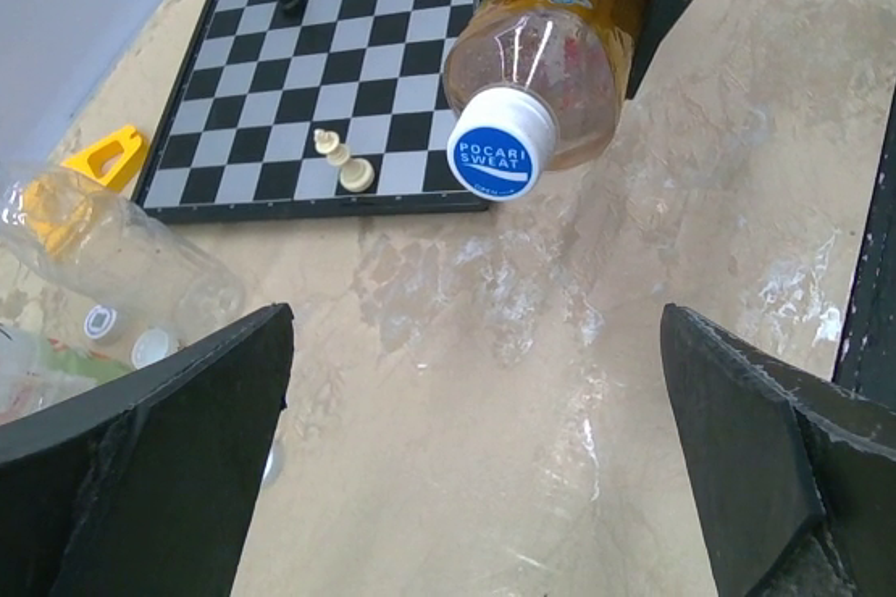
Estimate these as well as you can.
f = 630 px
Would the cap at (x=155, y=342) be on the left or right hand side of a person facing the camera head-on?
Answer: right
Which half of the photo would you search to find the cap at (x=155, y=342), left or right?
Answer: left
